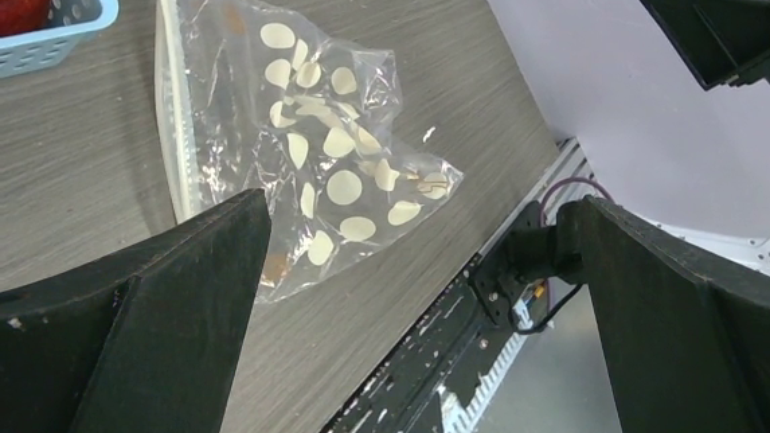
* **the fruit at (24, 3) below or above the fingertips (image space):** above
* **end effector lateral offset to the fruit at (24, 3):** left by 9.6 inches
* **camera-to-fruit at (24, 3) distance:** 12.3 inches
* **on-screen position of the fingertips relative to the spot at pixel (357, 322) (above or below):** above
